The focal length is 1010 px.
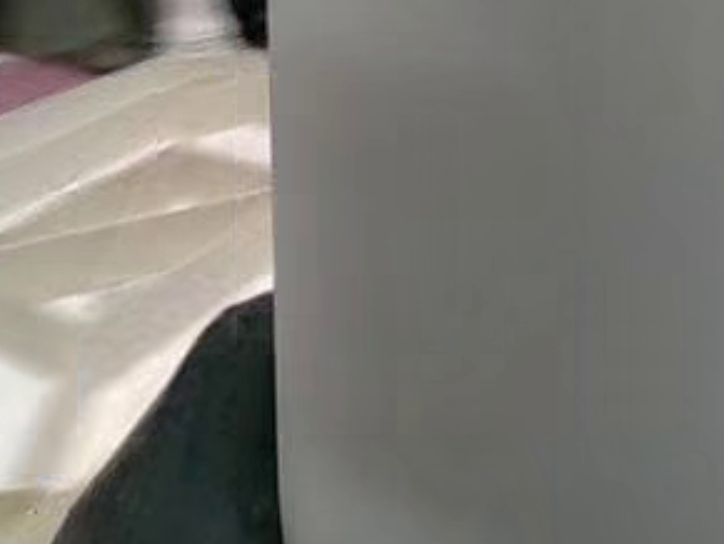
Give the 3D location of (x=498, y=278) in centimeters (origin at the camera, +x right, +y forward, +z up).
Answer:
(0.7, 5.5, 0.0)

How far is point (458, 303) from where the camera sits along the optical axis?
55 millimetres

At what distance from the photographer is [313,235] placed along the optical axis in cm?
5.9

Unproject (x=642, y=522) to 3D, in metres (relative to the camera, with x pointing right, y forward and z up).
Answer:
(0.016, 0.056, -0.014)

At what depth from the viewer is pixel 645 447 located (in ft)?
0.182

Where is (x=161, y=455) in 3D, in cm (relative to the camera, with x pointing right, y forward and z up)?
(-1.2, 6.2, -1.1)

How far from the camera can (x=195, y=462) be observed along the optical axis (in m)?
0.062

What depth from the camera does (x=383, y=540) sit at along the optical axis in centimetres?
5.9

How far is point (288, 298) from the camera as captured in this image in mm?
61

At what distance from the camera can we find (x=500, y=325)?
0.055 m

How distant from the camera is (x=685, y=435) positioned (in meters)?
0.056

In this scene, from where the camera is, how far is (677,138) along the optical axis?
54 millimetres
